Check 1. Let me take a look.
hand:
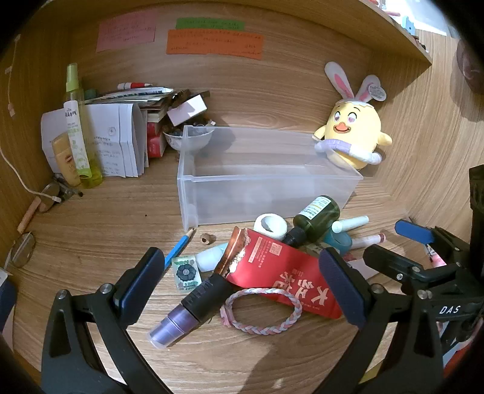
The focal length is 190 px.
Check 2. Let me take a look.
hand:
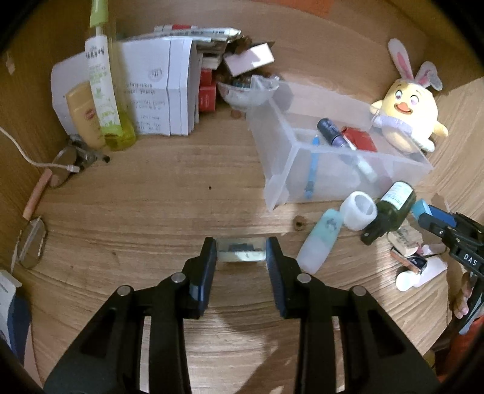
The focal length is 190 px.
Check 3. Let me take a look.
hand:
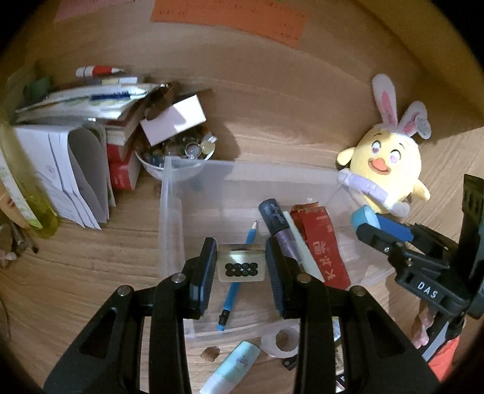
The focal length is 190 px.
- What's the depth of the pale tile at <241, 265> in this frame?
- 122 millimeters
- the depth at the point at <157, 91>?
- 174 millimeters
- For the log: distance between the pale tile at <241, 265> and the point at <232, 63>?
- 248 millimeters
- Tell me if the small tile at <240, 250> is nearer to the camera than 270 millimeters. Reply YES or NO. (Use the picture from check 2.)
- YES
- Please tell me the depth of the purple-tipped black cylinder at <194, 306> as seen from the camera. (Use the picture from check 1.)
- 128 millimeters
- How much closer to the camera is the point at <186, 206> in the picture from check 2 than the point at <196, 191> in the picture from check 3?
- 42 millimeters
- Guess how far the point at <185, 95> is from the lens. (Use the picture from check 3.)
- 184 millimeters
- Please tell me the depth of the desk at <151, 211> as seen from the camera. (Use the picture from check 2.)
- 162 millimeters
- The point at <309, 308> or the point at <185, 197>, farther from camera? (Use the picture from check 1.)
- the point at <185, 197>
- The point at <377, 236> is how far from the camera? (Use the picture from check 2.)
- 154 millimeters
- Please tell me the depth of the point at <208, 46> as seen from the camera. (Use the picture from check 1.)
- 297 millimeters
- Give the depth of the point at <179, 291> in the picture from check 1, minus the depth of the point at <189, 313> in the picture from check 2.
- 97 millimeters
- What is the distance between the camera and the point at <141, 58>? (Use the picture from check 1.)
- 276 millimeters
